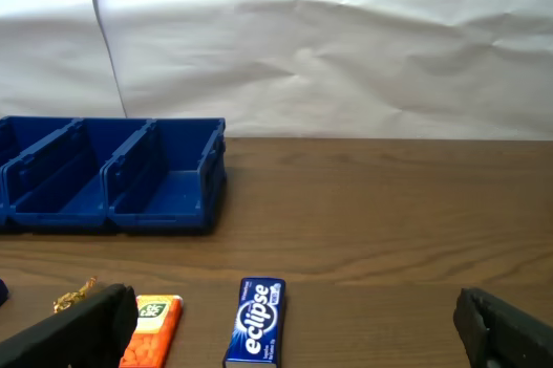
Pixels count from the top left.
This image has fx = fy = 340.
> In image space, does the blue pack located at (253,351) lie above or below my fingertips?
In the picture, the blue pack located at (253,351) is below the fingertips.
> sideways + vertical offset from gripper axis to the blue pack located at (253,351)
Slide 1.3 inches to the left and 5.5 inches down.
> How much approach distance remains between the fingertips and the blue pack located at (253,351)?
About 3.1 inches, forward only.
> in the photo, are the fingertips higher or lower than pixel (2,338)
In the photo, the fingertips appear higher than pixel (2,338).
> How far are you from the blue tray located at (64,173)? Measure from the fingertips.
Around 16.9 inches to the blue tray located at (64,173).
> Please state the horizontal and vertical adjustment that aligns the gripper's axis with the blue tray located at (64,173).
The sideways and vertical offset from the gripper's axis to the blue tray located at (64,173) is 11.5 inches to the left and 4.5 inches down.
